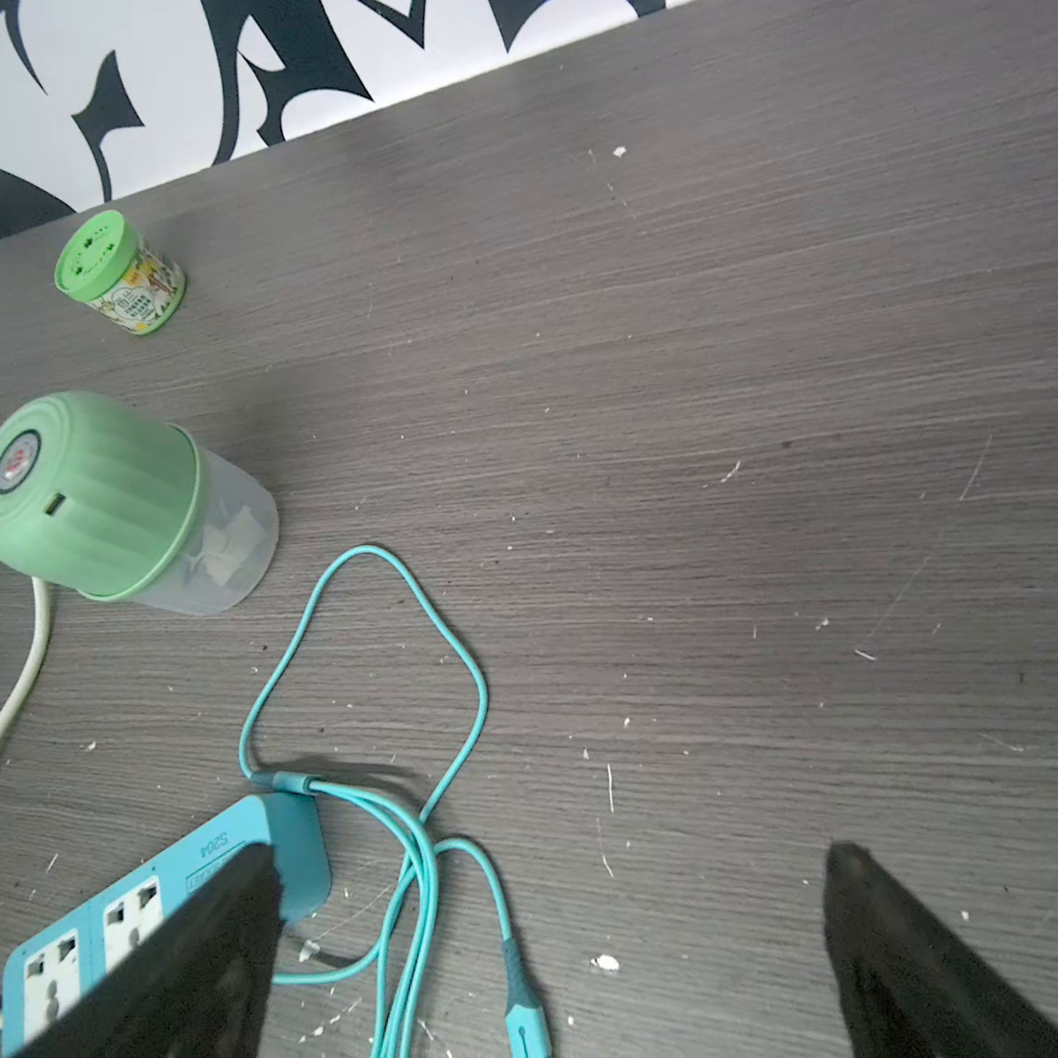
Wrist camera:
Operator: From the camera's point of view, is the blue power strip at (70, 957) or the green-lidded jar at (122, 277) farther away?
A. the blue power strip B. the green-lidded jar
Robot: B
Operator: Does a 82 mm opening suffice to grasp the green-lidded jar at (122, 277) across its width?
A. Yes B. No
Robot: A
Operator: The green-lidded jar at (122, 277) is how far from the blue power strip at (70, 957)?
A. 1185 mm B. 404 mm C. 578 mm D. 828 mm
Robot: B
